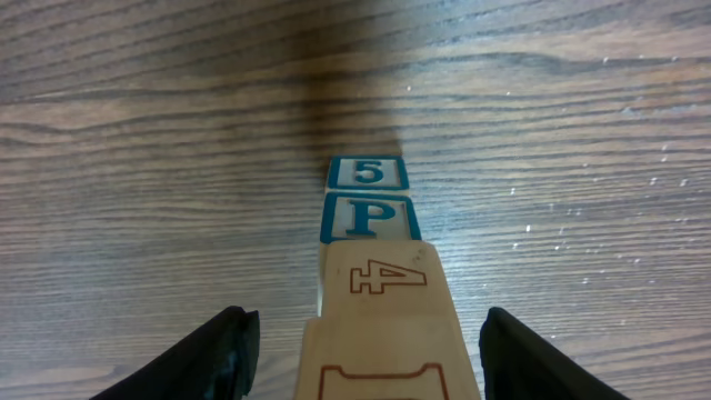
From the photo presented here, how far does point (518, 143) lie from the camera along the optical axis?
147 mm

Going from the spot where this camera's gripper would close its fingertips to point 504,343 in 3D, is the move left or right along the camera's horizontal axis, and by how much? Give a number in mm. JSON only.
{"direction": "right", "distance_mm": 34}

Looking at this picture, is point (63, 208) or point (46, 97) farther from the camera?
point (63, 208)

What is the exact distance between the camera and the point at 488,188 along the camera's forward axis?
0.517ft

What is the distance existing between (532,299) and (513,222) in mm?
52

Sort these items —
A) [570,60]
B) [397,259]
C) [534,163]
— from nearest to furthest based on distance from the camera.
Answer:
[397,259], [570,60], [534,163]

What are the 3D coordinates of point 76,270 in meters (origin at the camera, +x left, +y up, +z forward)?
(0.147, -0.037, 0.186)

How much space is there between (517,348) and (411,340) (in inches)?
0.88

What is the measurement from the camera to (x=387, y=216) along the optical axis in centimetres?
11.2

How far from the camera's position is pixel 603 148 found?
5.80 inches

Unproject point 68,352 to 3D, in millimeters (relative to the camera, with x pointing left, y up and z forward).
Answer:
(178, -94, 220)

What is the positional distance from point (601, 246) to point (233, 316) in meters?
0.170

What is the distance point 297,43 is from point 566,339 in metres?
0.209

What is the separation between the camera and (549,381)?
62 mm

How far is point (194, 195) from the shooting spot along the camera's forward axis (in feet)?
0.532

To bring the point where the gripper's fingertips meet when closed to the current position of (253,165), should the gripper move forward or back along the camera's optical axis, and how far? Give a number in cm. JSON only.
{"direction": "forward", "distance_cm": 5.9}

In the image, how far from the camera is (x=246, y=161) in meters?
0.154

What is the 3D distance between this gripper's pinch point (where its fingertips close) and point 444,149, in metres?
0.086

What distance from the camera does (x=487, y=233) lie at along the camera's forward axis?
169 mm

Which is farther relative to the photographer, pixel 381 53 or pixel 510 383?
pixel 381 53

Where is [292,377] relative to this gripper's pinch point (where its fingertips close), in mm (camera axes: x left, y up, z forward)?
(40, -77, 131)

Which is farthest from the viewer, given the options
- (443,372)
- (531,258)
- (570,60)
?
(531,258)

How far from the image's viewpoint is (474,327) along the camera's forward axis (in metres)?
0.201

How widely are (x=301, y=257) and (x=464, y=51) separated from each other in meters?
0.116

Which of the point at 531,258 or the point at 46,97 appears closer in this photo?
the point at 46,97

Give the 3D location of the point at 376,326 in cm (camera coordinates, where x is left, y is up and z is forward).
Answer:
(-0.4, -2.6, 7.5)
